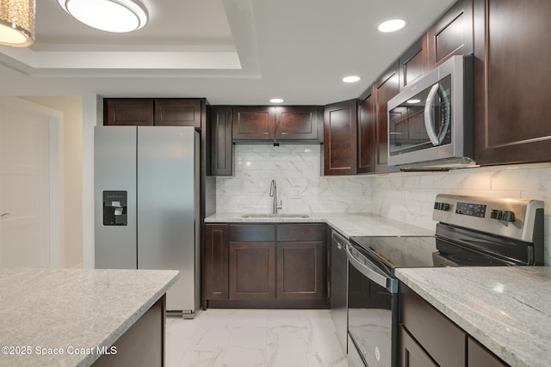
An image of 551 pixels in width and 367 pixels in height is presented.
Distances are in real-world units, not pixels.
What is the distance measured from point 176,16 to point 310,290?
2.57 m

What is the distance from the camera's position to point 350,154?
2900 mm

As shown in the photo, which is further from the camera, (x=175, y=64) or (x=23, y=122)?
(x=23, y=122)

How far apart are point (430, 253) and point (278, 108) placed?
218 cm

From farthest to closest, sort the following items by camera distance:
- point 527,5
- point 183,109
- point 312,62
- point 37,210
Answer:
point 37,210 → point 183,109 → point 312,62 → point 527,5

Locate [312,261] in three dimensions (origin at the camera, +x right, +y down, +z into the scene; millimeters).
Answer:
(366, 783, 2906)

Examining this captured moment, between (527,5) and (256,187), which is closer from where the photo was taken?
(527,5)

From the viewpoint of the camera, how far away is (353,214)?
3.34 metres

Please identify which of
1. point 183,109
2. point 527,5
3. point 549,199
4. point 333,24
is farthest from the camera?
point 183,109

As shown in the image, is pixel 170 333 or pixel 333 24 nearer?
pixel 333 24

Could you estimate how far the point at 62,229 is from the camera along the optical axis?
12.2 ft

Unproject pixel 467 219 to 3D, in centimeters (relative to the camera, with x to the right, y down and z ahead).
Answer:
(106, 20, 161)

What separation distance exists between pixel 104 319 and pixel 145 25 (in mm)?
1919

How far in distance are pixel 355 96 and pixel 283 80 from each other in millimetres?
846

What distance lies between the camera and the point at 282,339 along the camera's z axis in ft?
7.76

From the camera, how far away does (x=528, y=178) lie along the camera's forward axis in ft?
4.47

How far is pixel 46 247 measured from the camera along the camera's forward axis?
142 inches

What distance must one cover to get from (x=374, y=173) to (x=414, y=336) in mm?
1479

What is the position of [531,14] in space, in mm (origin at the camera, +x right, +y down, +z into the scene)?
(813, -538, 922)

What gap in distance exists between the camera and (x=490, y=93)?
1.10 metres

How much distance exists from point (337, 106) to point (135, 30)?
6.34 ft

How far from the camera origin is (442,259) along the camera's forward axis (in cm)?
139

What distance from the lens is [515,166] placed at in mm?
1189
